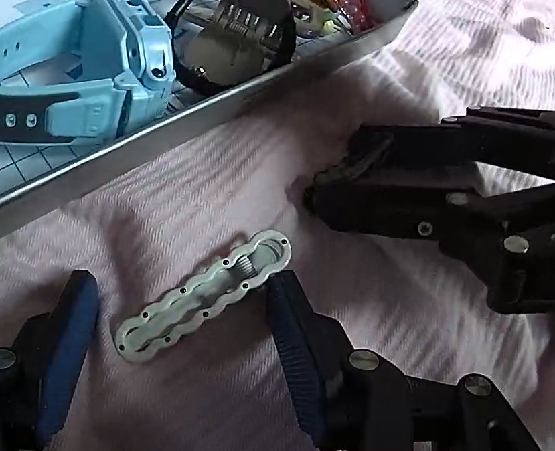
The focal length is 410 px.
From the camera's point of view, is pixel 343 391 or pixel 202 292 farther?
pixel 202 292

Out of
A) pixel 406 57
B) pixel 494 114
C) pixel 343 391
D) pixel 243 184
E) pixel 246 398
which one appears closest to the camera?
pixel 343 391

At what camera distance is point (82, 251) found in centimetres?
10.8

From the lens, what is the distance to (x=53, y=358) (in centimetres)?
7.3

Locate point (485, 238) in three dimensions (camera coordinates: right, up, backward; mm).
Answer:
(58, -5, -104)

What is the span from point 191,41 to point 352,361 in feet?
0.465

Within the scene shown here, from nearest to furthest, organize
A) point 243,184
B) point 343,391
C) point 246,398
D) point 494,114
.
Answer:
point 343,391 → point 246,398 → point 243,184 → point 494,114

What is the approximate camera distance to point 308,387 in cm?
8.2

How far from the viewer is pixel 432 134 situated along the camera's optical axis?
17.3 cm

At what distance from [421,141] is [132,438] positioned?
0.524 feet

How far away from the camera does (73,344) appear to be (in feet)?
0.278

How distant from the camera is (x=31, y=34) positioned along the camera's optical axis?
0.103 meters

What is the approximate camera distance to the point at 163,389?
0.098m

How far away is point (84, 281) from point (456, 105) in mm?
219

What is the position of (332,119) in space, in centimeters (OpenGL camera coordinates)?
(2.5, 4.5, -17.4)

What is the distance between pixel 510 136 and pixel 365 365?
0.132m

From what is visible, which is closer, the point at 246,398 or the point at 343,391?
the point at 343,391

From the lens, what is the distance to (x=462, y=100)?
0.762ft

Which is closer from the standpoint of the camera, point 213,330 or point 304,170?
point 213,330

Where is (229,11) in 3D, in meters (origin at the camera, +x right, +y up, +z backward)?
(-0.016, 0.085, -0.148)

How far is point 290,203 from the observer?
14.1 cm

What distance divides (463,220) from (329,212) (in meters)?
0.045

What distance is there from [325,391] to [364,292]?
0.058m
